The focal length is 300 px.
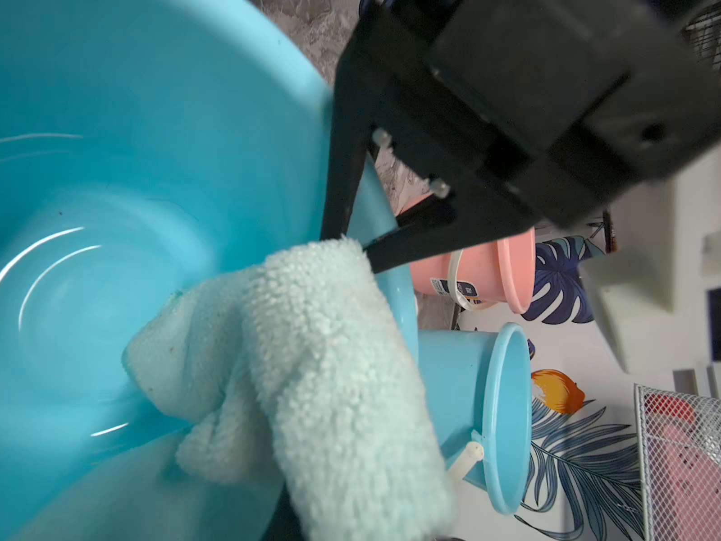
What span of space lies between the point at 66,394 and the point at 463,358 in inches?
15.13

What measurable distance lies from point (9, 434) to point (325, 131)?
0.641 feet

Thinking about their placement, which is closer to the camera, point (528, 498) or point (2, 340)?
point (2, 340)

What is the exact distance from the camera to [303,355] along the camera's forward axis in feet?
0.200

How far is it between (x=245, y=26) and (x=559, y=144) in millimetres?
82

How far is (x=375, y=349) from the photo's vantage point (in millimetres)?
65

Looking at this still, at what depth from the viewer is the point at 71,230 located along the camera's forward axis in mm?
139

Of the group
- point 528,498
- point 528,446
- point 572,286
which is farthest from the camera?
point 572,286

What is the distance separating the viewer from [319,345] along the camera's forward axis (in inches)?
2.42

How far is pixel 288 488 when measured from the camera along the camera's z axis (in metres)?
0.058

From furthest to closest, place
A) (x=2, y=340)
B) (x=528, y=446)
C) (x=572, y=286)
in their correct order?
1. (x=572, y=286)
2. (x=528, y=446)
3. (x=2, y=340)

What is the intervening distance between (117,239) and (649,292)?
0.731ft

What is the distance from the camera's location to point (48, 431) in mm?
137

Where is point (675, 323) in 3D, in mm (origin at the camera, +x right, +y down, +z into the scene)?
(86, 13, 92)

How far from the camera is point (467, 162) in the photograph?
0.255 ft

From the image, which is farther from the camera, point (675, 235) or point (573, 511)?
point (573, 511)

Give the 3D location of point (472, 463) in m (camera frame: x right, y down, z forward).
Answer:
(0.117, 0.190, 0.336)

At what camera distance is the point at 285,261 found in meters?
0.072

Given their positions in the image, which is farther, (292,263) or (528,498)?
(528,498)

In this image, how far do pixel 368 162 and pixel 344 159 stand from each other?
0.013 meters

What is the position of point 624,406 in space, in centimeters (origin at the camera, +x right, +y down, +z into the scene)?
(44.6, 21.6, 56.7)

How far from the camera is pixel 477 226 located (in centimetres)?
8.8
